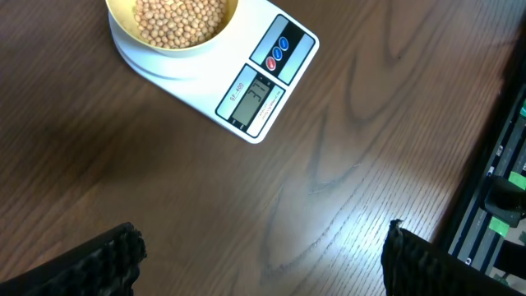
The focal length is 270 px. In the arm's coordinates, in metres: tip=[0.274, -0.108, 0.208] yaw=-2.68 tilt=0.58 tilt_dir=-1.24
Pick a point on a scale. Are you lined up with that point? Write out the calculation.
Scale: at (271, 74)
Spot straight below the gripper: (247, 199)
Gap right in the picture ~ 0.024 m
Gap up in the picture ~ 0.143 m
Picture right, in the arm's axes = (cos(yaw), sin(yaw)) = (cos(-2.68), sin(-2.68)) = (-0.895, -0.445)
Picture up, in the arm's axes = (-sin(yaw), cos(yaw)) = (0.445, -0.895)
Move = gap right * picture right + gap up * picture up = 0.024 * (-0.895, -0.445) + 0.143 * (0.445, -0.895) = (0.042, -0.139) m
Target = tip + move = (0.274, -0.108) + (0.042, -0.139) = (0.316, -0.247) m
Distance to move = sqrt(0.042**2 + (-0.139)**2) = 0.145 m
Lined up (within 0.02 m)? 0.145 >= 0.02, so no
